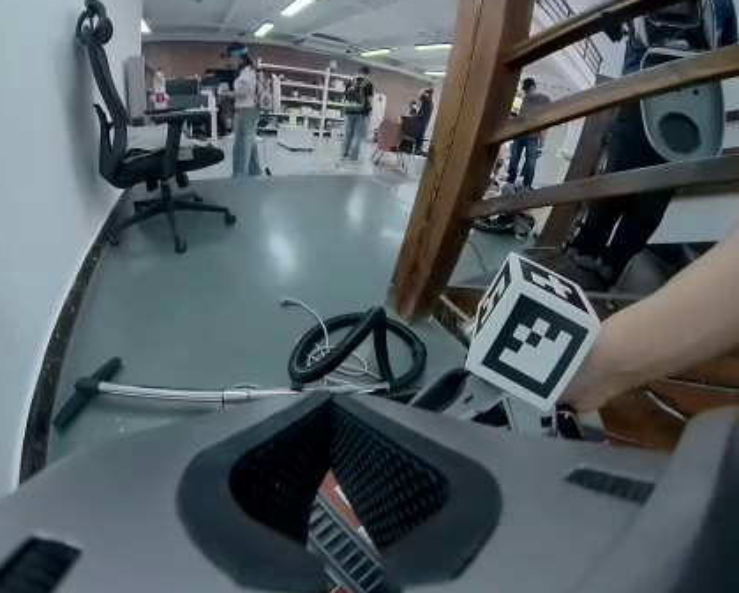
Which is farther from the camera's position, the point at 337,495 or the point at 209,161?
the point at 209,161

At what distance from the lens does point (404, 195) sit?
97.40 inches

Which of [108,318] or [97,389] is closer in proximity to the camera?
[97,389]

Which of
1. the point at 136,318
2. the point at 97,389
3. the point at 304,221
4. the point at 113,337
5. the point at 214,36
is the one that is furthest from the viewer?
the point at 214,36

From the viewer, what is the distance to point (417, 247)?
2.987 feet

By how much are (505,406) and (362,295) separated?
0.974 metres

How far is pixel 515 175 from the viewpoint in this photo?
12.056 ft

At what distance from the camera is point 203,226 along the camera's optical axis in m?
1.304

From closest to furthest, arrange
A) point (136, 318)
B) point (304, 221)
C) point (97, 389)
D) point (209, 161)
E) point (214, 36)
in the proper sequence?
1. point (97, 389)
2. point (136, 318)
3. point (209, 161)
4. point (304, 221)
5. point (214, 36)

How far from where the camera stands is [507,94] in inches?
22.73

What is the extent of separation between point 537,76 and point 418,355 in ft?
20.928

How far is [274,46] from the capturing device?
4.000 metres

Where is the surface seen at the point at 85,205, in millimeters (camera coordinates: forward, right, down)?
(745, -1258, -379)

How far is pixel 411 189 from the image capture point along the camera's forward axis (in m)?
2.713

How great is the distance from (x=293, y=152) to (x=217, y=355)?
15.193 ft

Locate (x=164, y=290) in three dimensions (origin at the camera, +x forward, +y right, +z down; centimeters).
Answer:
(87.2, -80.6, -0.8)

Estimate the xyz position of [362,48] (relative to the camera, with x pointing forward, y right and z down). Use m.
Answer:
(4.419, 0.031, -5.404)

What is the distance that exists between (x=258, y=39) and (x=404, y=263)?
6471 mm

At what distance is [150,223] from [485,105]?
1736 mm

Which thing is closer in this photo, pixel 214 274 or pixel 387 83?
pixel 214 274

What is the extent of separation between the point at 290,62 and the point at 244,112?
402.5 cm

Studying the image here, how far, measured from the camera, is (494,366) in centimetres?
16.9

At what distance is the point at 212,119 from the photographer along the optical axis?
3.653 m
